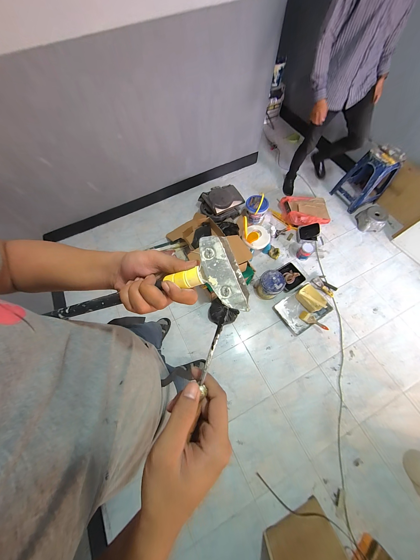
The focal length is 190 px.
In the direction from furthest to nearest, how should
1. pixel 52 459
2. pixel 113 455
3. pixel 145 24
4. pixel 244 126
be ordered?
pixel 244 126, pixel 145 24, pixel 113 455, pixel 52 459

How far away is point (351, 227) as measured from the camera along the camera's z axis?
2004mm

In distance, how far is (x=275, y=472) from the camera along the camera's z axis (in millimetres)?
1246

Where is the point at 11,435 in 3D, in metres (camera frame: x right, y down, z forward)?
(-0.163, 0.128, 0.158)

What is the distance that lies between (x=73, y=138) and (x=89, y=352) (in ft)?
6.009

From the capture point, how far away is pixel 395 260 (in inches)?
73.47

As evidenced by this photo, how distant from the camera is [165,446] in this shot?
6.81 inches

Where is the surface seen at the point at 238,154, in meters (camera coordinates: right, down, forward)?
(0.328, -1.460, 2.221)

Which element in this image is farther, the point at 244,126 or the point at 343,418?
the point at 244,126

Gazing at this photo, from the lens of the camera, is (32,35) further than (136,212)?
No

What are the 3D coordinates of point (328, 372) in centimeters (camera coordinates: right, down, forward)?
(89.0, 70.1, 144.3)

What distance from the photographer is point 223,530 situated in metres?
1.161

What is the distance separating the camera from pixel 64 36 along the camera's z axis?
103.2cm

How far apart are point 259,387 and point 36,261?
152.8 centimetres

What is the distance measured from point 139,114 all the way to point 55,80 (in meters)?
0.514

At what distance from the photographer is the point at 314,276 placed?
1.731 meters

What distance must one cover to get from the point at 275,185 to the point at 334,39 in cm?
118.9

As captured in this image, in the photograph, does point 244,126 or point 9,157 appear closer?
point 9,157

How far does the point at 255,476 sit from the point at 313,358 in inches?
34.07

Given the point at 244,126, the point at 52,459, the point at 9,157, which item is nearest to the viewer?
the point at 52,459

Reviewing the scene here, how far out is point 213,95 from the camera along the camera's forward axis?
159.9cm

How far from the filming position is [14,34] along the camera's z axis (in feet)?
2.993

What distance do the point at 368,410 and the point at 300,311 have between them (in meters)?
0.802
